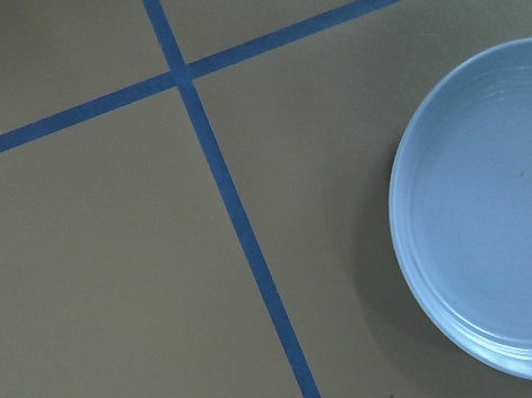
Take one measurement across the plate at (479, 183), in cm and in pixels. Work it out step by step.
Real span ≈ 15.6 cm
Edges: (478, 54), (478, 359)
Span in pixels = 359 − 54 = 305 px
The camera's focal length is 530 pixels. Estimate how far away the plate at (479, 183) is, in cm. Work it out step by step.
Depth = focal length × real span / span in pixels = 530 × 15.6 / 305 = 27.1 cm
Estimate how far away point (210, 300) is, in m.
0.28
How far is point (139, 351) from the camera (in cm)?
28.0
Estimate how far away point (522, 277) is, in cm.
28.1
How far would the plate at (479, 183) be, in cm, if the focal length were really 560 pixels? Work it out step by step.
Depth = focal length × real span / span in pixels = 560 × 15.6 / 305 = 28.6 cm
